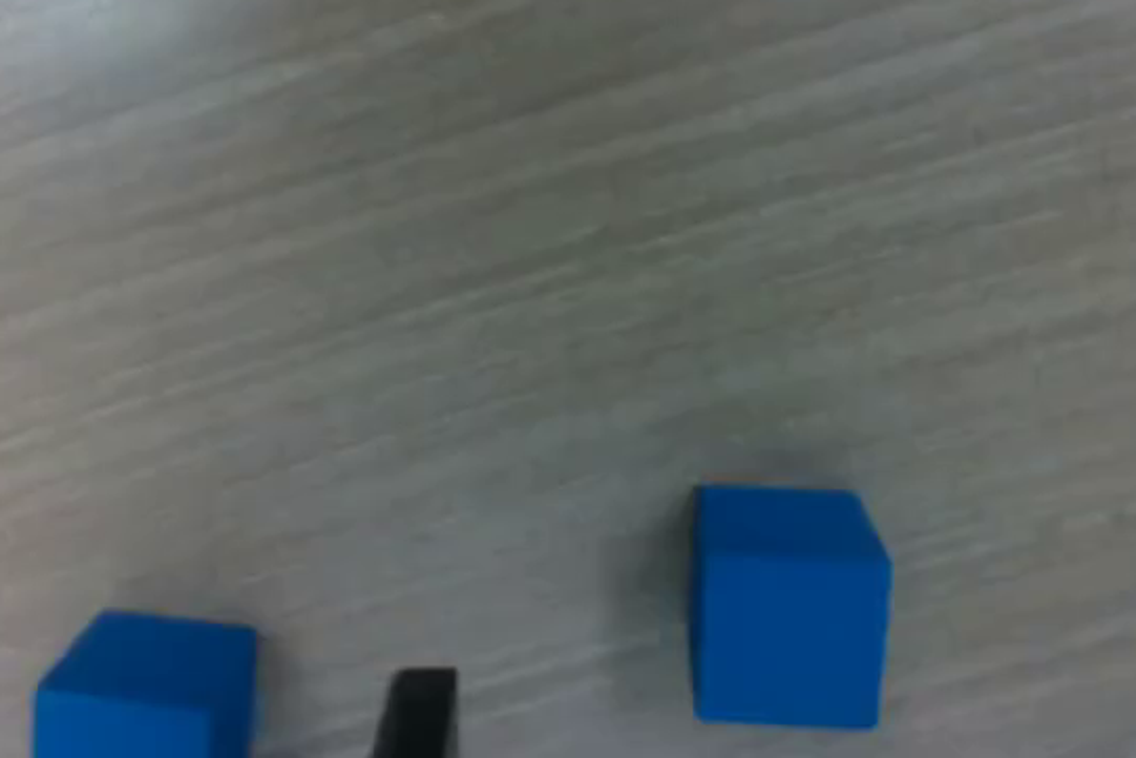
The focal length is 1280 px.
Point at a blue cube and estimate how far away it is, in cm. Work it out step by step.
Position in the image: (790, 620)
Edges: (691, 602), (886, 612)
Size in pixels = √((886 − 691)² + (612 − 602)²) = 195 px
Actual size ≈ 2.7 cm
Distance from the camera = focal length × actual size / size in pixels = 1280 × 2.7 / 195 = 17.7 cm
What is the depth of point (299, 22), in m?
0.188
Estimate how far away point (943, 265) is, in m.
0.192
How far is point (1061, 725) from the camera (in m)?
0.207
